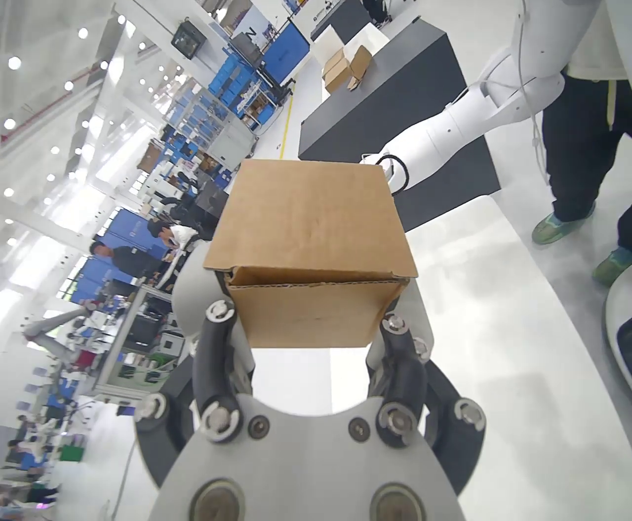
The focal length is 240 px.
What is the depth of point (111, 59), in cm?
512.8
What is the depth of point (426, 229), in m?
0.73
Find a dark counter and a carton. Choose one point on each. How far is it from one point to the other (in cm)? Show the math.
Dark counter: pixel (395, 98), depth ≈ 92.9 cm
Carton: pixel (311, 246), depth ≈ 9.9 cm
Offset in the image plane ≈ 74.8 cm
Depth offset = 92.9 − 9.9 = 83.0 cm
Straight-line distance = √(offset in the image plane² + depth offset²) = √(74.8² + 83.0²) = 111.7 cm
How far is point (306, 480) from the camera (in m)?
0.05
